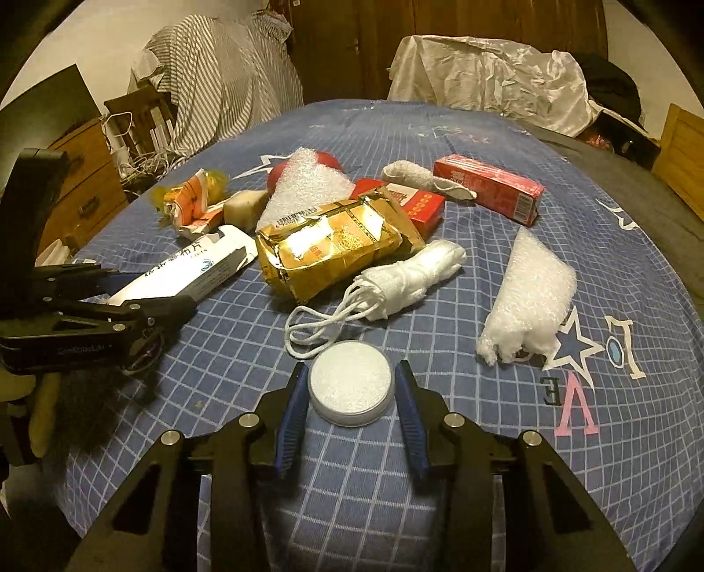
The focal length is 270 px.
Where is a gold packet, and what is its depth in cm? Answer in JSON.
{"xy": [335, 242], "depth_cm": 16.1}
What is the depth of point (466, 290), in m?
0.163
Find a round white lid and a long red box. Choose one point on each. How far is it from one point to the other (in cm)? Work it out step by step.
Round white lid: pixel (351, 382), depth: about 11.3 cm
Long red box: pixel (489, 187), depth: about 24.2 cm
Offset in the image plane: about 21.1 cm
Depth offset = 24.2 - 11.3 = 12.9 cm
Straight-line distance = sqrt(offset in the image plane^2 + depth offset^2) = sqrt(21.1^2 + 12.9^2) = 24.7 cm
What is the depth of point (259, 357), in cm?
13.8
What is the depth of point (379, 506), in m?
0.086
